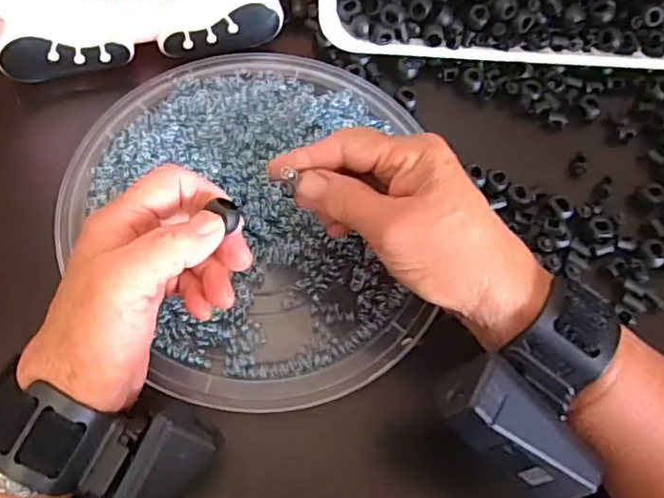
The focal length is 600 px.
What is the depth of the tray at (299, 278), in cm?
36.7
